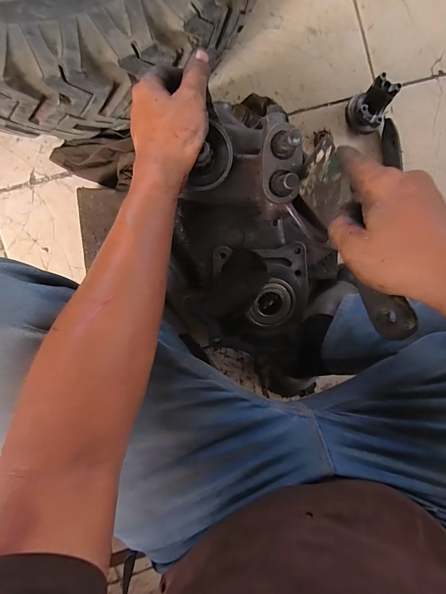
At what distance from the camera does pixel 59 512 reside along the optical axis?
182 millimetres

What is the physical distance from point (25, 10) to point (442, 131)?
2.507 feet

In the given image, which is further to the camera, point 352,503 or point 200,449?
point 200,449

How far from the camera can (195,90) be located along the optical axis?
11.35 inches

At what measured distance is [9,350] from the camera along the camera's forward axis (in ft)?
0.763

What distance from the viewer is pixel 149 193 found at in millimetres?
276

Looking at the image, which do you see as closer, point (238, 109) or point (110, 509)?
point (110, 509)

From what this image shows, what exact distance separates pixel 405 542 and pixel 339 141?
677 millimetres

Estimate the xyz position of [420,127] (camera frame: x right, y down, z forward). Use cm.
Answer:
(41.1, -35.4, 68.1)

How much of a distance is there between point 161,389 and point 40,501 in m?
0.139

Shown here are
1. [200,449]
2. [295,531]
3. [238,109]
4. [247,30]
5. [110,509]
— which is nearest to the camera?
[110,509]

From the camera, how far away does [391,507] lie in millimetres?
272

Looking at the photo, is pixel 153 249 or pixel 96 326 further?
pixel 153 249

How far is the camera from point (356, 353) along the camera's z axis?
19.94 inches

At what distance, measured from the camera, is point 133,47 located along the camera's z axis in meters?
0.435

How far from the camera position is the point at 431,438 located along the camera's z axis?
0.354m

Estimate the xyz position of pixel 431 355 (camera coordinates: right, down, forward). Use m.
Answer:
(0.234, 0.066, 0.367)

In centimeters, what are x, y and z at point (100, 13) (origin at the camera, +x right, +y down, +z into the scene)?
(-15.7, -36.4, 41.8)

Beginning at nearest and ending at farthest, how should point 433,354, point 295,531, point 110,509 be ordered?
point 110,509 → point 295,531 → point 433,354

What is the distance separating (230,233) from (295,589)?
0.377 meters

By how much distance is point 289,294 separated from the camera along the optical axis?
47.7 centimetres

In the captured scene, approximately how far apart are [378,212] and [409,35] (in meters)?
0.711

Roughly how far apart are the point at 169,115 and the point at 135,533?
38.9cm
